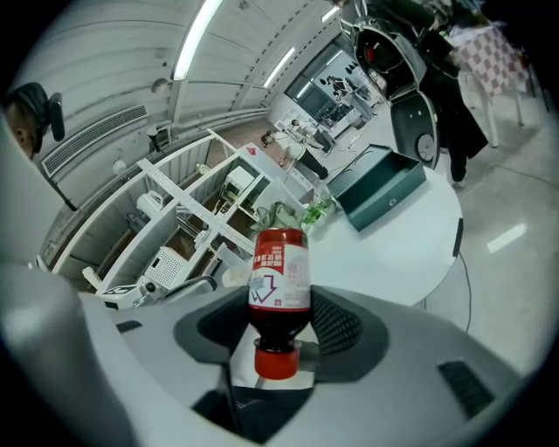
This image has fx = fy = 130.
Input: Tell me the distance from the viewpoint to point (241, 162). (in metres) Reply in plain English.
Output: The range from the camera to point (241, 162) is 1.676 m.
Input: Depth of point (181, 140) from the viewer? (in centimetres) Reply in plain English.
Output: The camera sees point (181, 140) at a depth of 167.4 cm.
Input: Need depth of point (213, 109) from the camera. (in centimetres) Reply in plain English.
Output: The estimated depth of point (213, 109) from the camera is 220.0 cm.
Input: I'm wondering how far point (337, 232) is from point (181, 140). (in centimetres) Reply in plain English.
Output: Between point (181, 140) and point (337, 232), the distance is 258.8 cm.
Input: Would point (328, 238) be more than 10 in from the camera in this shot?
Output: yes
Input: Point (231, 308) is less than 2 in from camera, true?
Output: no
